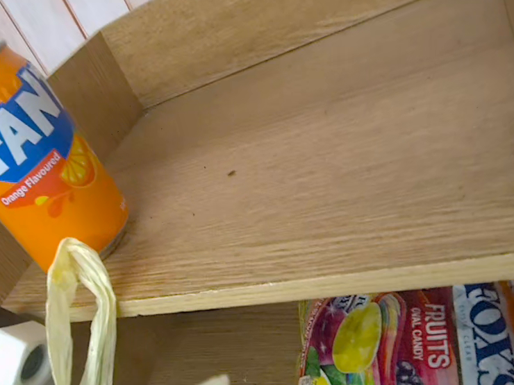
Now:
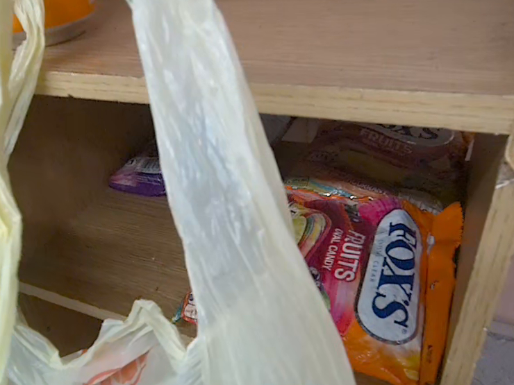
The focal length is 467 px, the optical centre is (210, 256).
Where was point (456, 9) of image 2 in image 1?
[462, 99]
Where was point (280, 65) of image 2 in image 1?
[321, 244]
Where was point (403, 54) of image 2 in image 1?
[433, 196]
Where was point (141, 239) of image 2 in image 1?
[227, 361]
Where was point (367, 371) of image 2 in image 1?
out of view
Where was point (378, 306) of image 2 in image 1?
out of view
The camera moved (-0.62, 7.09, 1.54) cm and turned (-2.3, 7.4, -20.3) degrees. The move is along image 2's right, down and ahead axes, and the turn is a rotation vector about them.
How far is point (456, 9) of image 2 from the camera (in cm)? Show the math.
Same point in image 1: (462, 99)
Lens distortion: small, but non-square pixels can throw off triangulation
Depth by eye ≈ 21.8 cm
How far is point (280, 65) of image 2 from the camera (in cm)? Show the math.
Same point in image 1: (321, 244)
Lens distortion: small, but non-square pixels can throw off triangulation
Depth by eye ≈ 18.6 cm
